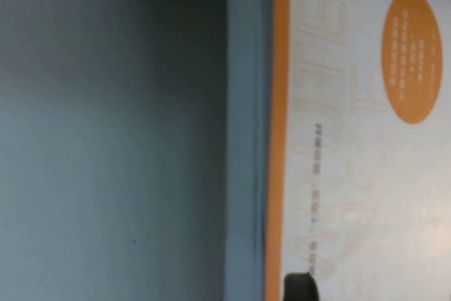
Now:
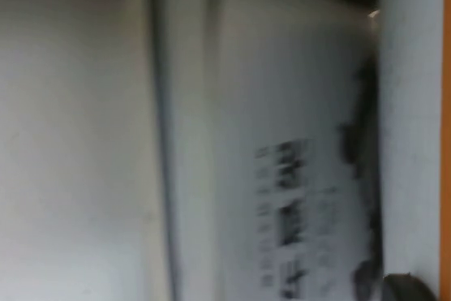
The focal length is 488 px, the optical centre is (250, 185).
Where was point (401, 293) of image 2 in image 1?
on the gripper
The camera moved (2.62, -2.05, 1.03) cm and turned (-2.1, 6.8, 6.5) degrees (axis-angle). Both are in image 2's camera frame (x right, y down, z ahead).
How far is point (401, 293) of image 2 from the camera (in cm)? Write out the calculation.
Same point in image 1: it moves with the camera, so can't triangulate
Depth by eye ~ 9.9 cm
